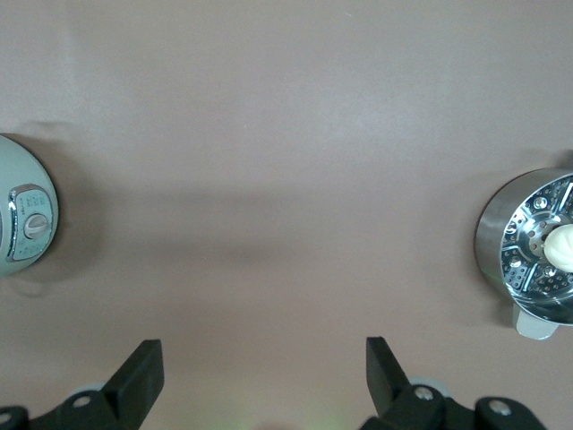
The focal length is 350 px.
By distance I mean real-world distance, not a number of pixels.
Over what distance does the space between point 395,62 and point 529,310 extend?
1.448ft

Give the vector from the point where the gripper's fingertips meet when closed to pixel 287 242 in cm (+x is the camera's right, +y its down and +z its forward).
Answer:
(0.9, -1.5, 44.0)

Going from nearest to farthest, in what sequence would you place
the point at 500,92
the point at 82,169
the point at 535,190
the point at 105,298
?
the point at 535,190, the point at 500,92, the point at 82,169, the point at 105,298

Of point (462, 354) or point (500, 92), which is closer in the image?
point (500, 92)

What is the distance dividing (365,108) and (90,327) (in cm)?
64.1

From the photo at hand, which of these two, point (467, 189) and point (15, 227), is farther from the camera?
point (467, 189)

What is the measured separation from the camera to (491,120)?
548mm

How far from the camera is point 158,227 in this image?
612 mm

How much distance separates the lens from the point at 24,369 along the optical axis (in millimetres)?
683

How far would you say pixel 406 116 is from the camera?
21.83 inches

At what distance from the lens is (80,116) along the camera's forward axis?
583 millimetres

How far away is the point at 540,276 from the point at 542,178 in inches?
7.08

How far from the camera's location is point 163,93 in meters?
0.569

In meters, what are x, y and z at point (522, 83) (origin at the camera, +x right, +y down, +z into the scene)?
(0.365, -0.207, 0.536)

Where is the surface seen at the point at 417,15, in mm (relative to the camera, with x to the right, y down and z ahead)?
(197, -307, 526)

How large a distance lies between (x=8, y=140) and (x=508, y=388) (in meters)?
0.970

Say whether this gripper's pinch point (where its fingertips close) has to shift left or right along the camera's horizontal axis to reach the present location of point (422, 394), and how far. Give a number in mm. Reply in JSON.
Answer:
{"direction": "right", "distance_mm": 51}

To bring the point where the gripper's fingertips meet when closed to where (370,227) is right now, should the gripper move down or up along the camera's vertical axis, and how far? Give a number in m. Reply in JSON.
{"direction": "up", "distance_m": 0.040}

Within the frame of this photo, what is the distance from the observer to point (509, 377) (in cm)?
63.1

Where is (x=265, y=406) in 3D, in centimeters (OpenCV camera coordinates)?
(-4.5, 36.9, 66.9)

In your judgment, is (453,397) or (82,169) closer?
(82,169)

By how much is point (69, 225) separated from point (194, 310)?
0.897 feet

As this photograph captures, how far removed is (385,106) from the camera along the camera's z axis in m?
0.553

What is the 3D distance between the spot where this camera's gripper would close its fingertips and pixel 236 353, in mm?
533

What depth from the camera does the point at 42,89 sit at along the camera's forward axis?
578mm

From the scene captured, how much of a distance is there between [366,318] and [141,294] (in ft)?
1.364

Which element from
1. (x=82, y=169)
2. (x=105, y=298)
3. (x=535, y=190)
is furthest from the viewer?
(x=105, y=298)
